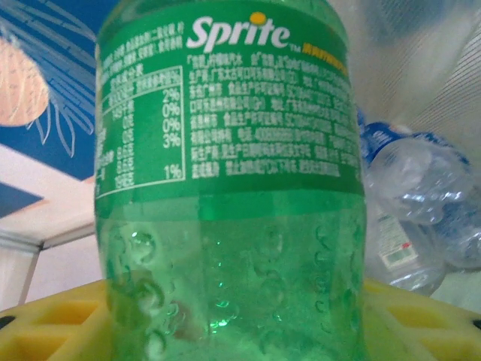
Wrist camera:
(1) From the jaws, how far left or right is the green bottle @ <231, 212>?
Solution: left: 0.3 centimeters
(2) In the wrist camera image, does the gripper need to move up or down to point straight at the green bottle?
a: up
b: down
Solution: a: up
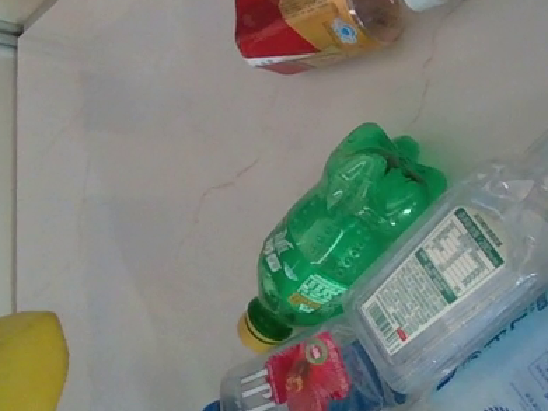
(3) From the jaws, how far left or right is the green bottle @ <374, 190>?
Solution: right: 1.9 centimeters
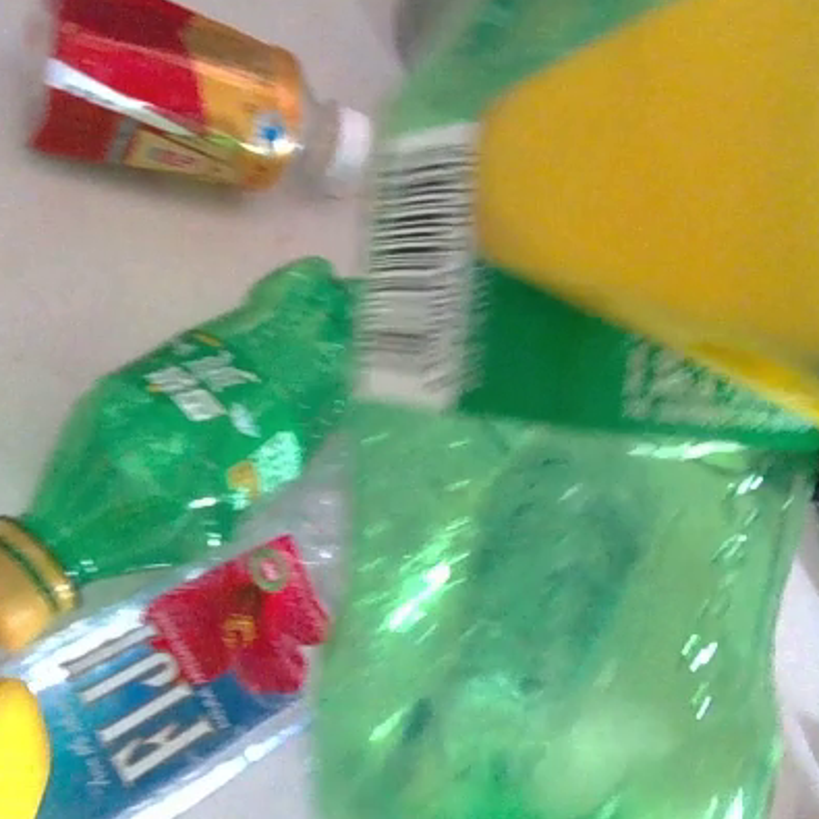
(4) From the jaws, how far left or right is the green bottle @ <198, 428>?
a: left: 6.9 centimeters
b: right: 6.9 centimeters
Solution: a: left: 6.9 centimeters
